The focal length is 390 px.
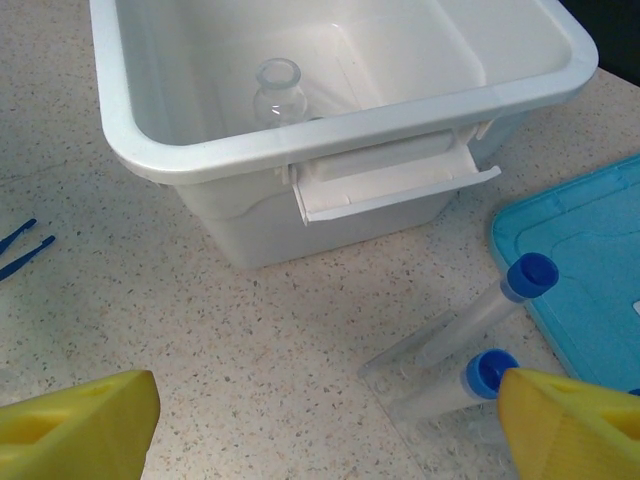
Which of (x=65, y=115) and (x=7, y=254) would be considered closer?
(x=7, y=254)

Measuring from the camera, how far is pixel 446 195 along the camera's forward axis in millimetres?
288

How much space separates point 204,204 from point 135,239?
6.34 inches

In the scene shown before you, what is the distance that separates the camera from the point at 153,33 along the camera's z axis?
0.271 metres

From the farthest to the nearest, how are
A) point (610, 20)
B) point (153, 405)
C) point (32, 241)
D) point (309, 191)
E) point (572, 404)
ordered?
point (610, 20)
point (32, 241)
point (309, 191)
point (153, 405)
point (572, 404)

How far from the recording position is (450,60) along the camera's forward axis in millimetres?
282

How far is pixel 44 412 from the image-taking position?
0.070 metres

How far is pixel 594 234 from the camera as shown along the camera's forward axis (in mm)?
339

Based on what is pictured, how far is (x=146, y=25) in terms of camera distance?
0.255 meters

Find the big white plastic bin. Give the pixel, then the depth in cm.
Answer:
(330,125), 16.2 cm

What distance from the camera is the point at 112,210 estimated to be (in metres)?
0.334

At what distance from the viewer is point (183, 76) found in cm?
39.8

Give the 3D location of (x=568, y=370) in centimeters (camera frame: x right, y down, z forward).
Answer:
(18.2, 9.3, 28.5)

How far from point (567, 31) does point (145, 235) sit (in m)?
0.317

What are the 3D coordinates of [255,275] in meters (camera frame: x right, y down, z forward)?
(-0.053, 0.025, 0.314)

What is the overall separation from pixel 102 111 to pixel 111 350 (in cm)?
19.1

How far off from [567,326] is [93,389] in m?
0.327

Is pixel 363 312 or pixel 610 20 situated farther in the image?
pixel 610 20

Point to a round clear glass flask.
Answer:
(277, 92)
